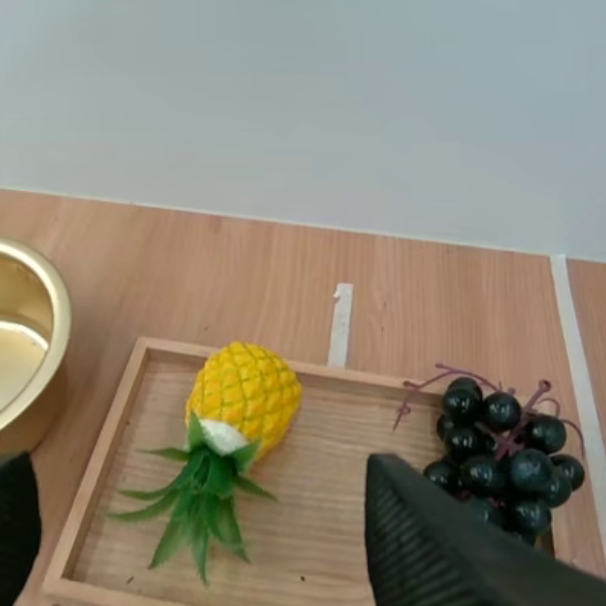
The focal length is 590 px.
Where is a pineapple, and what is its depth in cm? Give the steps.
Pixel: (241, 405)
Edges: (172, 555), (266, 351)
Apparent size = sqrt((266 - 172)^2 + (555 - 351)^2) = 225 px
Actual size ≈ 11.6 cm
Distance = focal length * actual size / apparent size = 590 * 11.6 / 225 = 30.4 cm
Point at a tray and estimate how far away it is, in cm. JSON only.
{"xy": [303, 594], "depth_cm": 30.5}
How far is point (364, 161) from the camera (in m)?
0.429
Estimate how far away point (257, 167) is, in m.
0.450
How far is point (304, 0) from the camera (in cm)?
34.6
